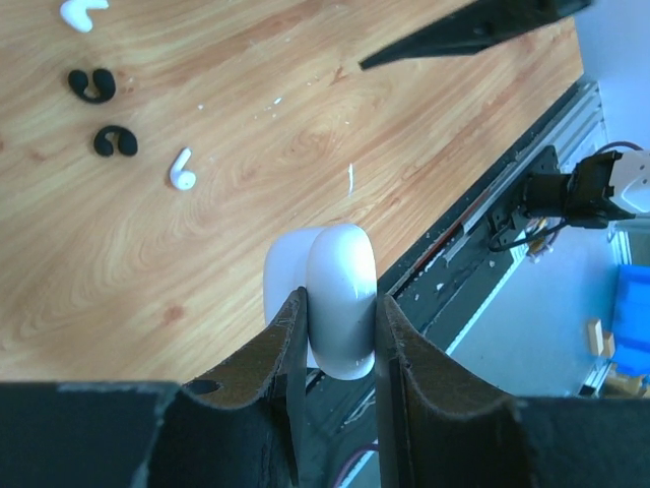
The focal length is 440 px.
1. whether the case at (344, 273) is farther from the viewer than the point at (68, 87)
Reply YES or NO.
NO.
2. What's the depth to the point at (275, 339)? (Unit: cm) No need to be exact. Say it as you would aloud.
Ten centimetres.
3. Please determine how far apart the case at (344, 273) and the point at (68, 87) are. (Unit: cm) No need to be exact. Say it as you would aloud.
Twenty-six centimetres.
